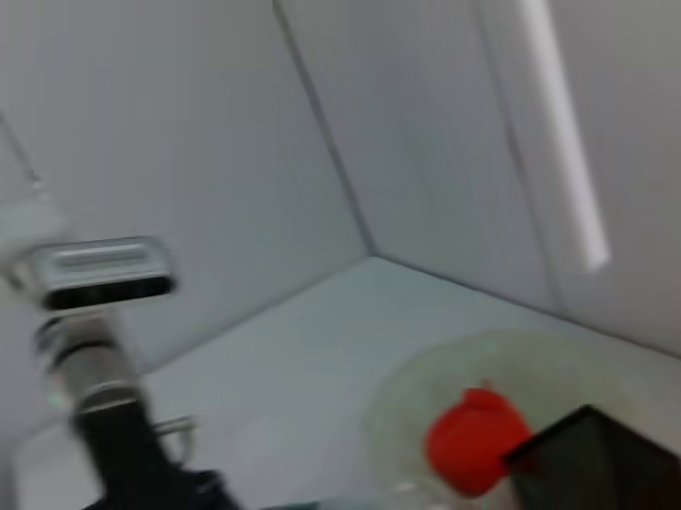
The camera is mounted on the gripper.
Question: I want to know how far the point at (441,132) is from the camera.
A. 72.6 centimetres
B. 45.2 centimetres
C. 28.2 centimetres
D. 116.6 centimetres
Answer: A.

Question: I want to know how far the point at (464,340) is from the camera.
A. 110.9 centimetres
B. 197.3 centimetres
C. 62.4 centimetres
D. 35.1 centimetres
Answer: C.

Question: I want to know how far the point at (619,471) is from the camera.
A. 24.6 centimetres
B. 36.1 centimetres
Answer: B.

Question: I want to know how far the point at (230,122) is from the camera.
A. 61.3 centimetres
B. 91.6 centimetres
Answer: B.

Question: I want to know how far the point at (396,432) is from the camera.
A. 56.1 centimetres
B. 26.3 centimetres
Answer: A.

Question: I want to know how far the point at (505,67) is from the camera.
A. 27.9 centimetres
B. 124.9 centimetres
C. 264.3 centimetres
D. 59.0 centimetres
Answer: D.

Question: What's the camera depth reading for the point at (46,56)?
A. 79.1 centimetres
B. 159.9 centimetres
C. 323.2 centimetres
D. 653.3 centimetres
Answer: A.

